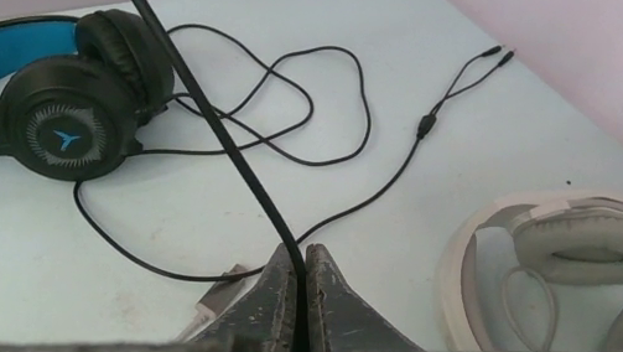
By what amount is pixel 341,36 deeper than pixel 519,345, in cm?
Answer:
25.2 cm
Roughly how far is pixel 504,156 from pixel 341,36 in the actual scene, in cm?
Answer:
24.4 cm
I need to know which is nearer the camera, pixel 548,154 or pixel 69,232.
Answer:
pixel 69,232
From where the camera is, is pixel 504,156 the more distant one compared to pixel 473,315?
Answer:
yes
